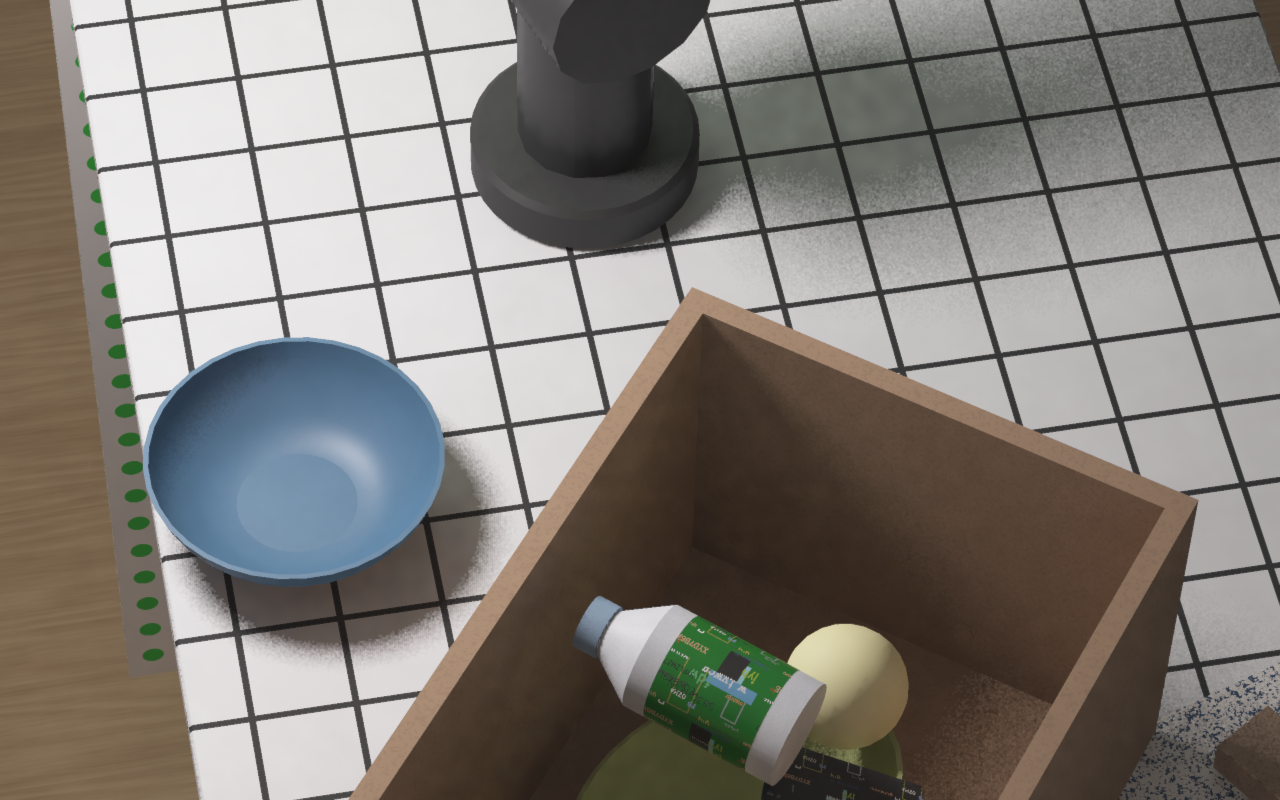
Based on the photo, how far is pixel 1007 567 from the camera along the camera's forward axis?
8.712 feet

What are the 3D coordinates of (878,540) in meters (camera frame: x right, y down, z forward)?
(0.133, 0.078, 2.697)

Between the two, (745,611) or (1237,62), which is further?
(1237,62)

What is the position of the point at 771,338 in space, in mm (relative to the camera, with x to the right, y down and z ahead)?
(71, -33, 2611)

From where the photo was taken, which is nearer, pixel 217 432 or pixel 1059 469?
pixel 1059 469

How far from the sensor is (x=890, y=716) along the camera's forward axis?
8.393 feet

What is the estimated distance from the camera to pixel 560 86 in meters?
2.86

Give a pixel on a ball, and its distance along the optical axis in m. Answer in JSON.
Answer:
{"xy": [853, 684], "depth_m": 2.544}

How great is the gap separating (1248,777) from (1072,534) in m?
0.19

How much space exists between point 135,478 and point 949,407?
112.0 cm

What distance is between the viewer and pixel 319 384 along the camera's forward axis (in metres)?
2.83

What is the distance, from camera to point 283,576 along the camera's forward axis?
2722 mm

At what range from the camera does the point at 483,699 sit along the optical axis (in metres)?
2.53

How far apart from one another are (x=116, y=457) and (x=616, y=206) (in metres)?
0.75

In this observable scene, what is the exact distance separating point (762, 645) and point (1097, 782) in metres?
0.24

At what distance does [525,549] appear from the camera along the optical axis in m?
2.52

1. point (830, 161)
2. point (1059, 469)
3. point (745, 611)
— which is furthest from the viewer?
point (830, 161)

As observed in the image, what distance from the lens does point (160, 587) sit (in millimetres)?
3681
